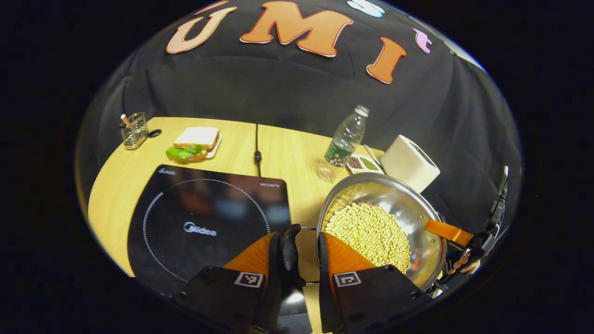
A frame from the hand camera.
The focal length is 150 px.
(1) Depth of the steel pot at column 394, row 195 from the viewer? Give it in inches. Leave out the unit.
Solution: 9.8
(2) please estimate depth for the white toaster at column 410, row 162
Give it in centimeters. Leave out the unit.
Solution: 39.9
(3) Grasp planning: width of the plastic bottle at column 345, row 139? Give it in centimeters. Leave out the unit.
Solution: 6.1
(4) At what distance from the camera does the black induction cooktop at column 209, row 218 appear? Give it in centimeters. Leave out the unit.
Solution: 18.4
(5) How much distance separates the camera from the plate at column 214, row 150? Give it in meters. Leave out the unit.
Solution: 0.356
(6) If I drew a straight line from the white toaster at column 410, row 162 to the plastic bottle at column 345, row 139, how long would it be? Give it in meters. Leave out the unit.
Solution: 0.296
